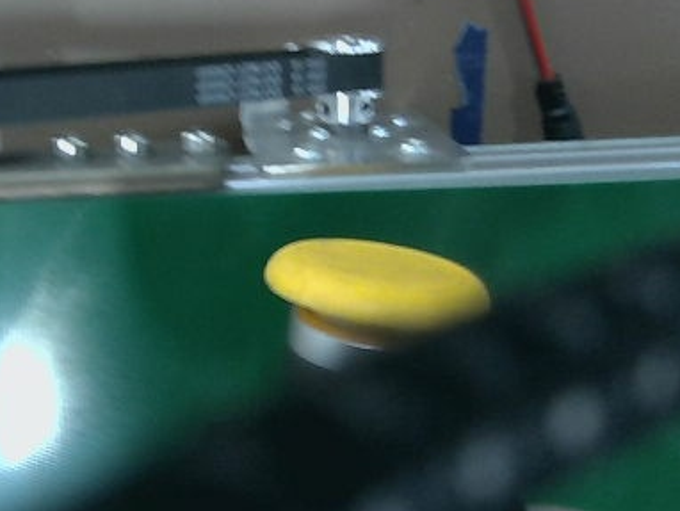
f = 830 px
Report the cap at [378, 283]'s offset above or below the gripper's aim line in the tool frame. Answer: up by 36 millimeters
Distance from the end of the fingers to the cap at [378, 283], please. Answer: 37 millimeters
